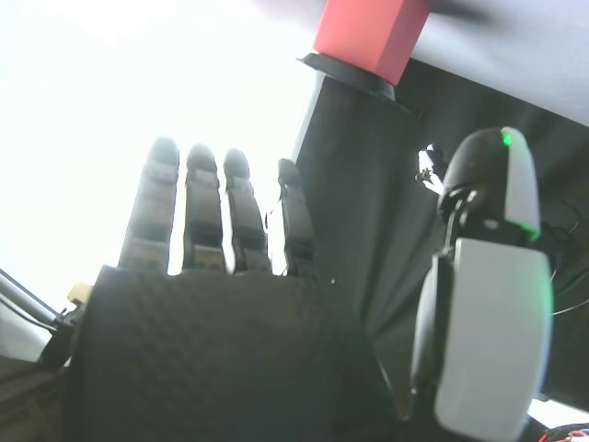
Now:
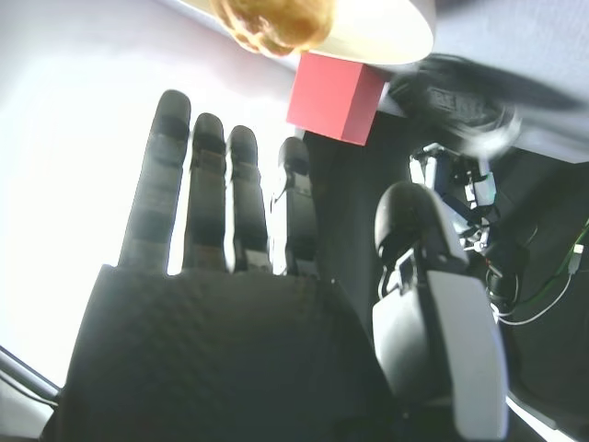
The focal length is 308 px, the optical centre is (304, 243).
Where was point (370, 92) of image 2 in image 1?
[412, 22]
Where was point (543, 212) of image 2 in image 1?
[568, 185]
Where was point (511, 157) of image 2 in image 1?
[545, 122]
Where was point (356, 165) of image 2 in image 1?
[377, 116]
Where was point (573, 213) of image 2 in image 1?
out of view
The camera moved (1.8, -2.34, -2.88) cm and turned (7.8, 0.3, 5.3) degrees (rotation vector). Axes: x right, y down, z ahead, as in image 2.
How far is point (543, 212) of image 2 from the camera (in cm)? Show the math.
In image 1: (568, 185)
Lens distortion: too large to triangulate
Depth by eye ≈ 89.7 cm
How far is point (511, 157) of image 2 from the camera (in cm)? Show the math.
In image 1: (545, 122)
Lens distortion: too large to triangulate
Depth by eye ≈ 92.9 cm
